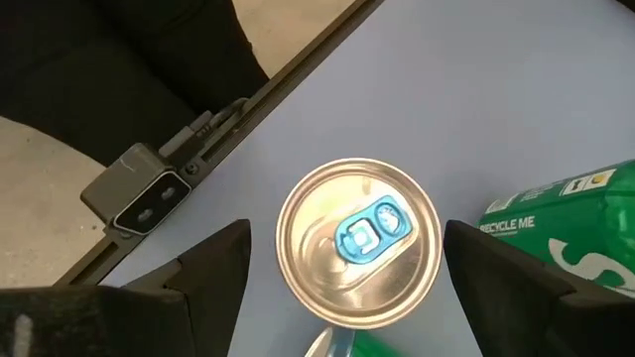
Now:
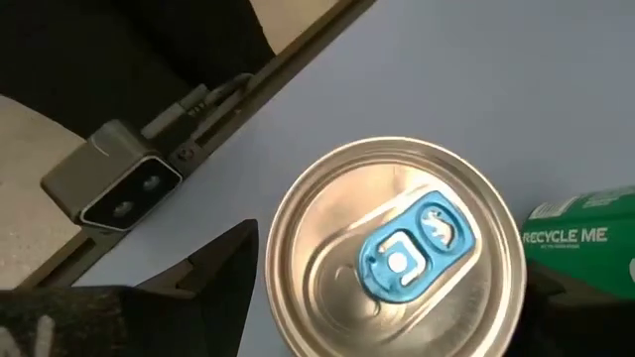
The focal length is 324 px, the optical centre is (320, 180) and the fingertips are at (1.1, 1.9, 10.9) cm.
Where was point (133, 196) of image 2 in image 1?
[153, 205]
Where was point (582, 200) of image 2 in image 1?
[521, 196]
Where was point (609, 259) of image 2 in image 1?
[536, 240]
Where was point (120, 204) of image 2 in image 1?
[143, 212]
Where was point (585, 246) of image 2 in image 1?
[521, 231]
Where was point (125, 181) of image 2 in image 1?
[148, 192]
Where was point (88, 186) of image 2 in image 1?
[119, 197]
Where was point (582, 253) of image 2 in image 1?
[518, 237]
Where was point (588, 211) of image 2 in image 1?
[524, 204]
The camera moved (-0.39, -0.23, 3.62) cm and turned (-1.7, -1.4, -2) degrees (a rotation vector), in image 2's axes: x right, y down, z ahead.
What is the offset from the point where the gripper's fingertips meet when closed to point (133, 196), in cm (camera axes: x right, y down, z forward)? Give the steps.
Same point in image 1: (153, 205)
Lens distortion: small
Corrected for the turn = (153, 205) rotated by (1.7, 1.4, 2) degrees = (163, 189)
Parallax in x = 163 − 133 = 30 px
Pixels from centre = 163 − 320 = -157 px
Depth = (focal length × move right − pixels from centre × move ahead) / parallax = (324 × (-0.39) − (-157) × 3.62) / 30 = (-126.36 − (-568.34)) / 30 = 441.98 / 30 = 14.7 cm
Right of the camera = (x − centre x) × depth / focal length = (133 − 320) × 14.7 / 324 = -8.5 cm
Down from the camera = (y − centre y) × depth / focal length = (196 − 180) × 14.7 / 324 = 0.7 cm
From the fingertips = (right, down, depth) − fingertips = (-8.5, 0.7, 14.7) − (1.1, 1.9, 10.9) = (-9.6, -1.2, 3.8) cm
Between the fingers? no
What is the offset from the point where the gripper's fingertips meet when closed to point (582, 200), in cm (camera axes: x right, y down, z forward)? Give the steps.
Same point in image 1: (521, 196)
Lens distortion: small
Corrected for the turn = (521, 196) rotated by (1.7, 1.4, 2) degrees = (531, 194)
Parallax in x = 531 − 582 = -51 px
Pixels from centre = 531 − 320 = 211 px
Depth = (focal length × move right − pixels from centre × move ahead) / parallax = (324 × (-0.39) − 211 × 3.62) / (-51) = (-126.36 − 763.82) / (-51) = -890.18 / (-51) = 17.5 cm
Right of the camera ≈ 14.4 cm
Down from the camera ≈ 1.1 cm
From the fingertips = (right, down, depth) − fingertips = (14.4, 1.1, 17.5) − (1.1, 1.9, 10.9) = (13.3, -0.8, 6.6) cm
Between the fingers? no
